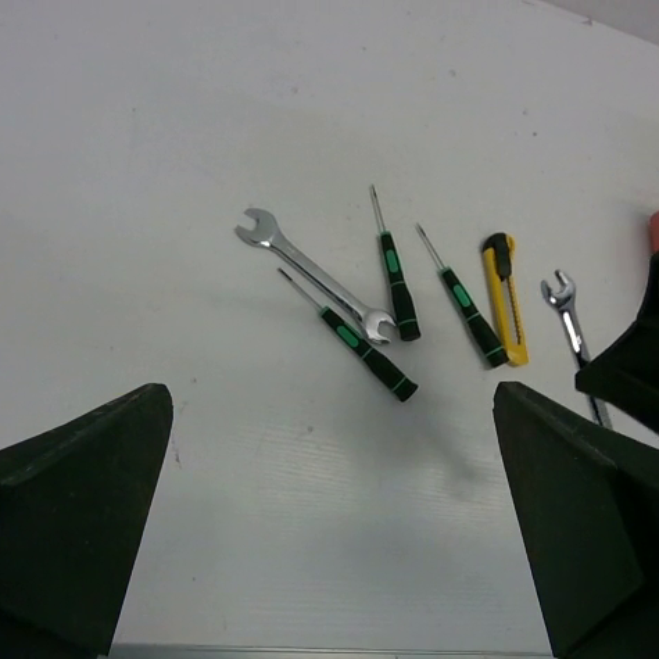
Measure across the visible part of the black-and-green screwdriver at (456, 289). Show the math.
Physical size ≈ 14.3 cm
Endpoints: (417, 224), (500, 363)
Size in pixels = √((500 - 417)² + (363 - 224)²) = 162 px
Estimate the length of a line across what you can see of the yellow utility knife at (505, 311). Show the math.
Physical size ≈ 12.3 cm
Endpoints: (496, 233), (512, 365)
Size in pixels = √((512 - 496)² + (365 - 233)²) = 133 px
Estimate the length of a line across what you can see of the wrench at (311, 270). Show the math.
Physical size ≈ 12.8 cm
Endpoints: (256, 226), (380, 324)
Size in pixels = √((380 - 256)² + (324 - 226)²) = 158 px
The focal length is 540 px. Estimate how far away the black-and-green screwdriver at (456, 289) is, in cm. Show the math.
Depth = focal length × physical size / size in pixels = 540 × 14.3 / 162 = 47.7 cm
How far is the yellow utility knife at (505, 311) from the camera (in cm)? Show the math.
Depth = focal length × physical size / size in pixels = 540 × 12.3 / 133 = 49.9 cm
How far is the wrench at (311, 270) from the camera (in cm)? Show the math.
Depth = focal length × physical size / size in pixels = 540 × 12.8 / 158 = 43.7 cm
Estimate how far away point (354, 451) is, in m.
0.41
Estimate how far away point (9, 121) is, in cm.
40.1
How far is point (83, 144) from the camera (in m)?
0.41
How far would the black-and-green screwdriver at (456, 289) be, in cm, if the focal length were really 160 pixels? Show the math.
Depth = focal length × physical size / size in pixels = 160 × 14.3 / 162 = 14.1 cm
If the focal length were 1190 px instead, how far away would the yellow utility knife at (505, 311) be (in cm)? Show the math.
Depth = focal length × physical size / size in pixels = 1190 × 12.3 / 133 = 110.1 cm
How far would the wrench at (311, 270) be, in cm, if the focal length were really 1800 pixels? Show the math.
Depth = focal length × physical size / size in pixels = 1800 × 12.8 / 158 = 145.8 cm
